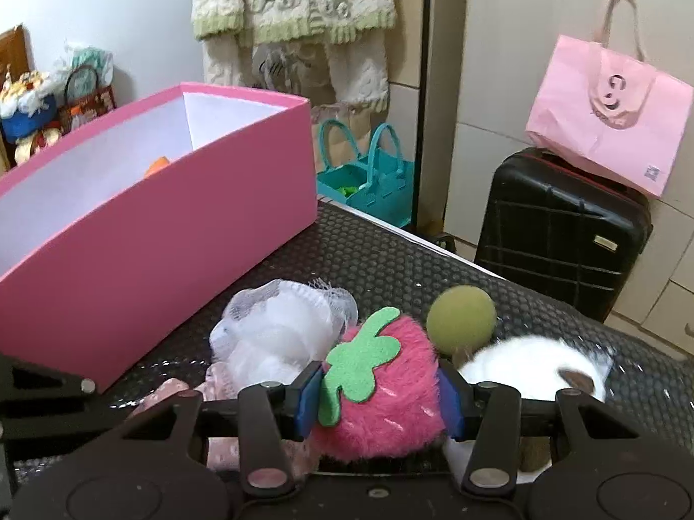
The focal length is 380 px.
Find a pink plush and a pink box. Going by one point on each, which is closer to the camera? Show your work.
Pink plush: pixel (401, 419), depth: about 12.1 cm
Pink box: pixel (95, 257), depth: about 16.1 cm
Depths: 12.1 < 16.1
Answer: pink plush
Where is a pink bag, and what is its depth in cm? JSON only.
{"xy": [611, 114], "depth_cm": 57.8}
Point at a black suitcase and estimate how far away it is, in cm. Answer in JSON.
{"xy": [564, 232], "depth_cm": 69.0}
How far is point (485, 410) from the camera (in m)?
0.094
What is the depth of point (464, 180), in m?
1.042
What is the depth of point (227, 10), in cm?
63.2
